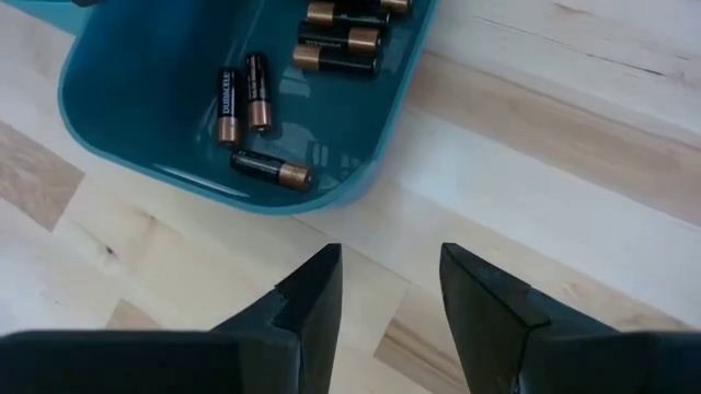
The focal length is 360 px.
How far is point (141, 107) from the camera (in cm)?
18.9
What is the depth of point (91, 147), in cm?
14.3
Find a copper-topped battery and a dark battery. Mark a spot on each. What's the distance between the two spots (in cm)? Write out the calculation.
Copper-topped battery: pixel (256, 61), depth ≈ 21.2 cm
Dark battery: pixel (261, 165), depth ≈ 20.0 cm
Difference in the image plane ≈ 6.4 cm
Depth difference = 21.2 − 20.0 = 1.2 cm
Total distance = √(difference in the image plane² + depth difference²) = √(6.4² + 1.2²) = 6.5 cm
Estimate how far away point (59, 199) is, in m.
0.243
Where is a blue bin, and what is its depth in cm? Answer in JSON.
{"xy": [154, 45], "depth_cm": 18.8}
